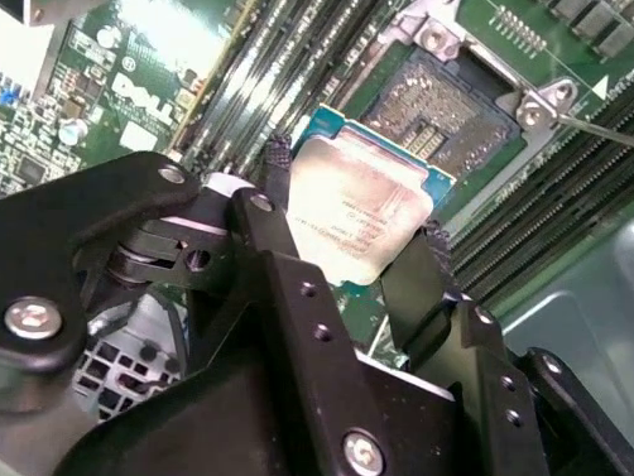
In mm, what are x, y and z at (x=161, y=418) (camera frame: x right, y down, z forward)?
(-19, 22, 60)

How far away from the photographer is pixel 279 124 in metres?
0.199

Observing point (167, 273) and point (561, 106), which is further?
point (561, 106)

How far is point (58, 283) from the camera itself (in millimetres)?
66

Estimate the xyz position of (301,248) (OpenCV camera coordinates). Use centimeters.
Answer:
(-0.5, 0.3, 15.5)

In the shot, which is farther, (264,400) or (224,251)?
(224,251)

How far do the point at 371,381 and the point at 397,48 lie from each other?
134mm

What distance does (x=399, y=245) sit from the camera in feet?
0.504

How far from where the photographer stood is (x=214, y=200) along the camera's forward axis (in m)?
0.114

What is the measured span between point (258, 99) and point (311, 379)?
0.483 ft

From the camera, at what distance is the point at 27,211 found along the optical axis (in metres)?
0.075

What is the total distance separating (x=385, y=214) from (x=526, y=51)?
0.277 ft

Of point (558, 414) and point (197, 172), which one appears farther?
point (197, 172)

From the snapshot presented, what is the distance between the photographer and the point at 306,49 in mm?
181

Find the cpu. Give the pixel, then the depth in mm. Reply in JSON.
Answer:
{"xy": [363, 210], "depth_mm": 147}

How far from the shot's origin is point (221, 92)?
193 mm

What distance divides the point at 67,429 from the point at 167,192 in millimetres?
50

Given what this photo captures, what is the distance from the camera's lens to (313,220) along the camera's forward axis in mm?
149
